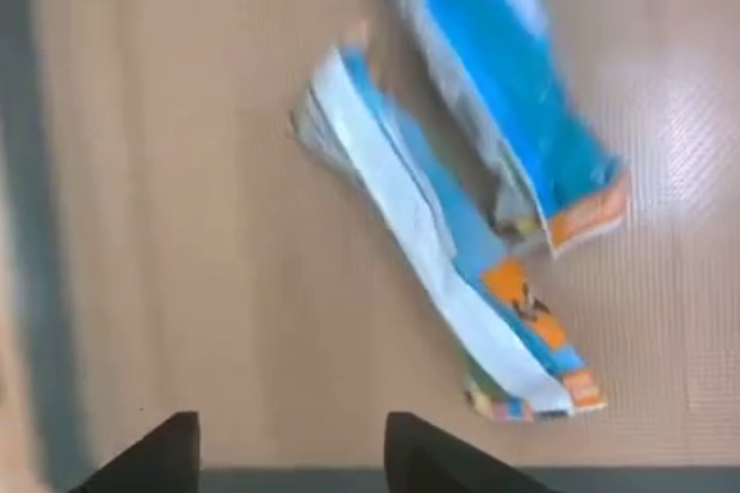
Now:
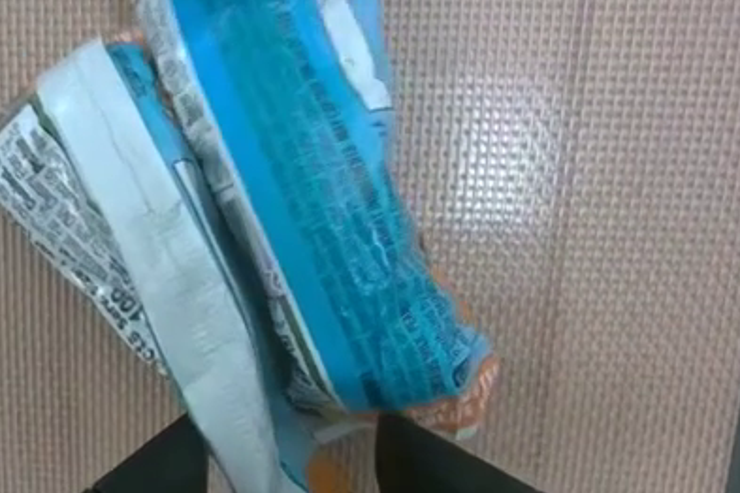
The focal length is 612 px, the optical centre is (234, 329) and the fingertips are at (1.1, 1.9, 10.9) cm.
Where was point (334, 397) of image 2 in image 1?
[535, 204]
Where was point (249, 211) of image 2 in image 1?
[476, 96]
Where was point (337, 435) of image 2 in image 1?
[530, 246]
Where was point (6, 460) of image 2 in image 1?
[317, 295]
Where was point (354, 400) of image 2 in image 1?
[547, 203]
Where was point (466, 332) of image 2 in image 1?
[609, 152]
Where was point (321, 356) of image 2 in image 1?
[527, 173]
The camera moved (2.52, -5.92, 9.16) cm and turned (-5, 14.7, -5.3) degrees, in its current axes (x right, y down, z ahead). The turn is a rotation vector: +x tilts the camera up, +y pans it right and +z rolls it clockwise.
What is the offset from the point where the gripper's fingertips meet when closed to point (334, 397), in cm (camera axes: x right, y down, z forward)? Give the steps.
Match in image 1: (535, 204)
Lens distortion: small
Without the rotation = (535, 204) rotated by (5, -14.7, 5.3) degrees = (374, 180)
Parallax in y = 180 − 397 = -217 px
Pixels from centre = 180 − 329 = -149 px
Depth = (focal length × move down − pixels from centre × move ahead) ÷ parallax = (612 × (-5.92) − (-149) × 9.16) ÷ (-217) = (-3623.04 − (-1364.84)) ÷ (-217) = -2258.2 ÷ (-217) = 10.4 cm
Right of the camera = (x − centre x) × depth ÷ focal length = (334 − 234) × 10.4 ÷ 612 = 1.7 cm
Down from the camera = (y − centre y) × depth ÷ focal length = (397 − 329) × 10.4 ÷ 612 = 1.2 cm
Offset = (right, down, depth) − fingertips = (1.7, 1.2, 10.4) − (1.1, 1.9, 10.9) = (0.6, -0.7, -0.5) cm
Would the fingertips close on that exact spot? yes
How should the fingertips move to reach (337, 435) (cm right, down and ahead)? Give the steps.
Match in image 1: (530, 246)
Lens distortion: small
Without the rotation = (530, 246) rotated by (5, -14.7, 5.3) degrees = (365, 219)
Parallax in y = 219 − 435 = -216 px
Pixels from centre = 219 − 329 = -110 px
Depth = (focal length × move down − pixels from centre × move ahead) ÷ parallax = (612 × (-5.92) − (-110) × 9.16) ÷ (-216) = (-3623.04 − (-1007.6)) ÷ (-216) = -2615.44 ÷ (-216) = 12.1 cm
Right of the camera = (x − centre x) × depth ÷ focal length = (337 − 234) × 12.1 ÷ 612 = 2.0 cm
Down from the camera = (y − centre y) × depth ÷ focal length = (435 − 329) × 12.1 ÷ 612 = 2.1 cm
Offset = (right, down, depth) − fingertips = (2.0, 2.1, 12.1) − (1.1, 1.9, 10.9) = (0.9, 0.2, 1.2) cm
Would the fingertips close on that exact spot? maybe
